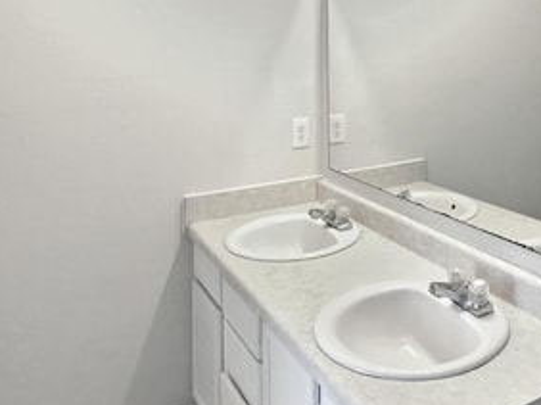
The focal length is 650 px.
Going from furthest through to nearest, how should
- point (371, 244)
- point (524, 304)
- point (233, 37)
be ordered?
point (233, 37) > point (371, 244) > point (524, 304)

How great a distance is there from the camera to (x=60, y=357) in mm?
2380

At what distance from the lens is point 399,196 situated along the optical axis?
2.07 metres

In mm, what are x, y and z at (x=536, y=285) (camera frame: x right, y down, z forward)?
(615, 190, 1426)

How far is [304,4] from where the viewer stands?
8.42 ft

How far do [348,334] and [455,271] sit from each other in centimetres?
31

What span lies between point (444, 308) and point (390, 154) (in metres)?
0.74

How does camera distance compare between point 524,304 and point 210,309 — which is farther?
point 210,309

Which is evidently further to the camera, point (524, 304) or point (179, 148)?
point (179, 148)

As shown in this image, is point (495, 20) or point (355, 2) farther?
point (355, 2)

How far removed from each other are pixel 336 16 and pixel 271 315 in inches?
51.5

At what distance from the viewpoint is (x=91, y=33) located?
230 cm

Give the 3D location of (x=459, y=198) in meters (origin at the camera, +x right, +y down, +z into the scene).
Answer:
(0.54, -0.01, 1.79)

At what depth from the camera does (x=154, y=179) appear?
2432 mm

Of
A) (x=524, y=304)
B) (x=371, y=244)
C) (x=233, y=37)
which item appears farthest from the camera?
(x=233, y=37)

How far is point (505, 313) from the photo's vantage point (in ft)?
4.84

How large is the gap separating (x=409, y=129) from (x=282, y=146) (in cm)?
67

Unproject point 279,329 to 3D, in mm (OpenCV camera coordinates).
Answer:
(26, 297, 1536)

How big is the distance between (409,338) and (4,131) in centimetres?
141

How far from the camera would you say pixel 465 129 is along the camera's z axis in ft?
5.85

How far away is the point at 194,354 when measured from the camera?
2.49 m

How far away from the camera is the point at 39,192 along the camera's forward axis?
230 centimetres

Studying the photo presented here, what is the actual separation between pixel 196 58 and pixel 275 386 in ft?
4.22
